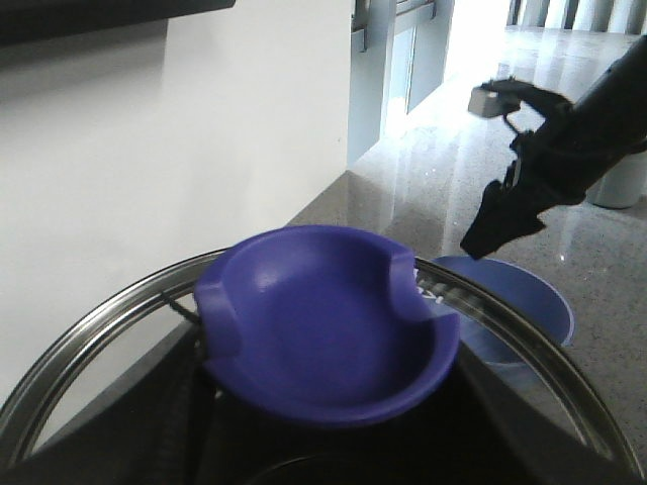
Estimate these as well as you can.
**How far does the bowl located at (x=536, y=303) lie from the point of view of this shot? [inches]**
19.1

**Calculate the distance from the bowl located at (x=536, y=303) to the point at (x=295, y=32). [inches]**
15.9

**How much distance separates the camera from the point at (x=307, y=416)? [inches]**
3.2

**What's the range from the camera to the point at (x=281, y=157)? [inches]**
24.9

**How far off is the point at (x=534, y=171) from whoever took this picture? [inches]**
16.2

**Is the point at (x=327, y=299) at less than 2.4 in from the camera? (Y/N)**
N

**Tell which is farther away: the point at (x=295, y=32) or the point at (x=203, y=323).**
point at (x=295, y=32)

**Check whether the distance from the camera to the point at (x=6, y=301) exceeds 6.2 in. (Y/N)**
Y

